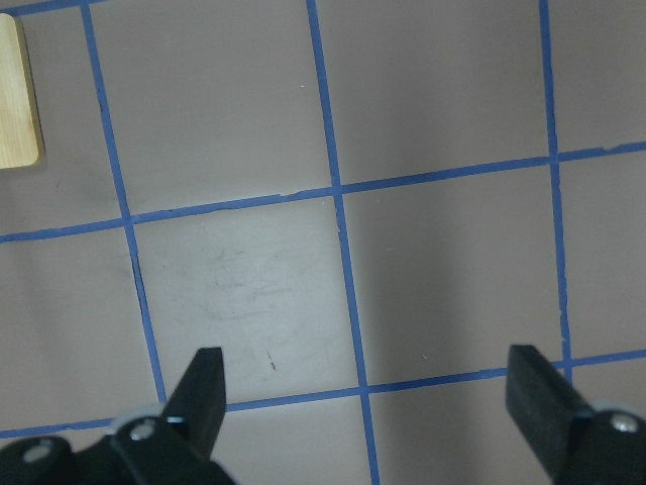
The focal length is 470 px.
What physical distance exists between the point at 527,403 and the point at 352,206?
1.322 feet

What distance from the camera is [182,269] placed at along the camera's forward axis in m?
0.535

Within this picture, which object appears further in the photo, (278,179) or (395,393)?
(395,393)

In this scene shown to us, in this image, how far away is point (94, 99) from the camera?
0.506 metres

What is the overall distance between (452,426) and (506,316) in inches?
5.79

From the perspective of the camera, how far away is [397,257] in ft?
1.740

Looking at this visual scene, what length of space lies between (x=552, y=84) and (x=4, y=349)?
68.7 centimetres

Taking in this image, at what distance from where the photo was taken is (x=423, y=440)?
0.564m

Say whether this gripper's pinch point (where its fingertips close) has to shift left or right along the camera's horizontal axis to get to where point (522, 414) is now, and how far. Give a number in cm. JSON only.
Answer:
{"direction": "right", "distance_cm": 4.2}

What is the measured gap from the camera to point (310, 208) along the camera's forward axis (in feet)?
1.716

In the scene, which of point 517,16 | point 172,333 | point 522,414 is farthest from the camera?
point 172,333

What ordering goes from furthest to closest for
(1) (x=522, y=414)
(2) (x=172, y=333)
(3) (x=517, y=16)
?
(2) (x=172, y=333)
(3) (x=517, y=16)
(1) (x=522, y=414)

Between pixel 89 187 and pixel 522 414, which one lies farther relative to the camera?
pixel 89 187

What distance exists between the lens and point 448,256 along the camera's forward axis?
53.0 centimetres

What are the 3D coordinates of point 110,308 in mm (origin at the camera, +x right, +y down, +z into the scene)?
(-254, 78, 542)

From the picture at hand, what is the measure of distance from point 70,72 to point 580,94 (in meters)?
0.546

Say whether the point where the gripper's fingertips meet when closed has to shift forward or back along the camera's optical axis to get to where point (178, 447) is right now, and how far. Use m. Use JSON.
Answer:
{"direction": "back", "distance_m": 0.064}

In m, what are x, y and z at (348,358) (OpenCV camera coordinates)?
(0.020, 0.137, 0.549)

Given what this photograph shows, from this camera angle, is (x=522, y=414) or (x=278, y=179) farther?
(x=278, y=179)

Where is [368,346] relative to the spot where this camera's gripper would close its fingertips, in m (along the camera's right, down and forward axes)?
(0.032, 0.084, 0.387)

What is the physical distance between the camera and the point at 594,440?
0.094 metres

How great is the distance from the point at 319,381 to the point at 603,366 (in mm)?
331

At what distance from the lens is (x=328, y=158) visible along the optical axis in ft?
1.688

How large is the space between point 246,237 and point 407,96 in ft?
0.764

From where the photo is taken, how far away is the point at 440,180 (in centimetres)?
51.7

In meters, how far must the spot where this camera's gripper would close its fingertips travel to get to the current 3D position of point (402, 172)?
0.380

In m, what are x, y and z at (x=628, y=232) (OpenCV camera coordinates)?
(0.331, -0.008, 0.524)
